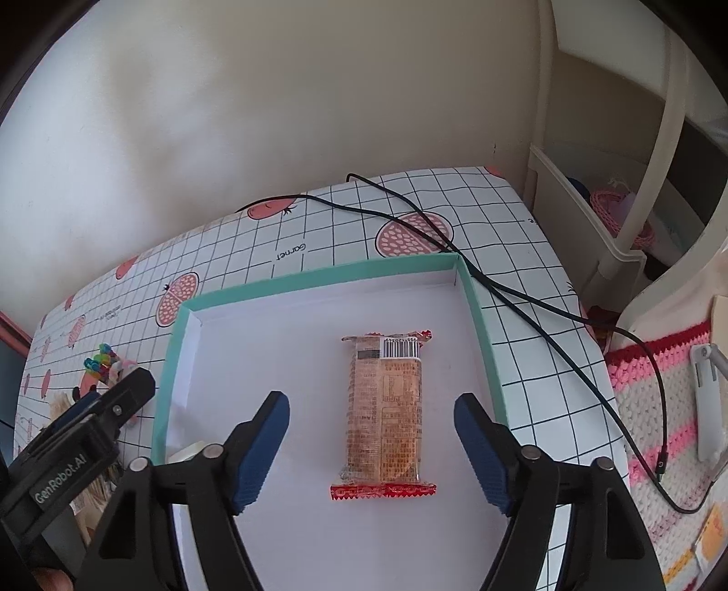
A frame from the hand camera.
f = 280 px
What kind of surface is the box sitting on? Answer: A table with a fruit-and-grid-patterned cover.
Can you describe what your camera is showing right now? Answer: I see a packaged item with red ends lying in a white box with a green rim, between my gripper's fingers, on a table with a grid-patterned cover and black cables.
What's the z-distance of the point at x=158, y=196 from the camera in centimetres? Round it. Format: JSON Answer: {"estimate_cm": 33}
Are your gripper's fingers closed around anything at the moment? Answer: No, my gripper's fingers are open and not holding anything.
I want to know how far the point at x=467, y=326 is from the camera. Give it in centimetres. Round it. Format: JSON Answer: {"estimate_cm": 18}
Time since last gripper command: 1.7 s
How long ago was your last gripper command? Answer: My last gripper command was 1.7 seconds ago.
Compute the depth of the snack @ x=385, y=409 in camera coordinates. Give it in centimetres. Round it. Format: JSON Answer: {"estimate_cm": 14}
